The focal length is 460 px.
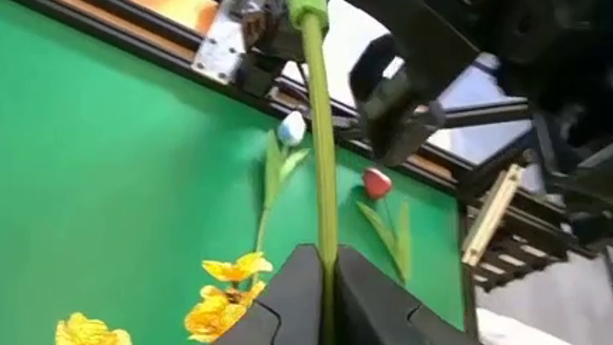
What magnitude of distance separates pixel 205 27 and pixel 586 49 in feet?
1.859

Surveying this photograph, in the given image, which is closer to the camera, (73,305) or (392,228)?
(73,305)

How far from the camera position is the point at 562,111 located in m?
0.166

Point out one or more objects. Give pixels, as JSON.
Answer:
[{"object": "green stem", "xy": [321, 241]}]

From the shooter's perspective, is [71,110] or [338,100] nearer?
[71,110]

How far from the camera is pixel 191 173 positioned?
0.525m

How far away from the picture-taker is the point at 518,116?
580 mm

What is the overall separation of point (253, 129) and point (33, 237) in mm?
288

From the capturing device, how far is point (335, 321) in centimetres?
9.0

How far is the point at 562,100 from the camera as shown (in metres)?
0.165

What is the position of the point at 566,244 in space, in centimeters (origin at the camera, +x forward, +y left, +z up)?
(75.5, -41.7, -11.6)

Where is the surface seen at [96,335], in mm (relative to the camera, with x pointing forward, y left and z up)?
(383, 181, -140)

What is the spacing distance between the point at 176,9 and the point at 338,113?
0.882ft

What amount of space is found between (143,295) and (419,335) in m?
0.418

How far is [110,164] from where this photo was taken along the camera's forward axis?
1.592 feet

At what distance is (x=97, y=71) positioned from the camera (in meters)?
0.537

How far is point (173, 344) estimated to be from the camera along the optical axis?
42.2cm

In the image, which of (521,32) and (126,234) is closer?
(521,32)
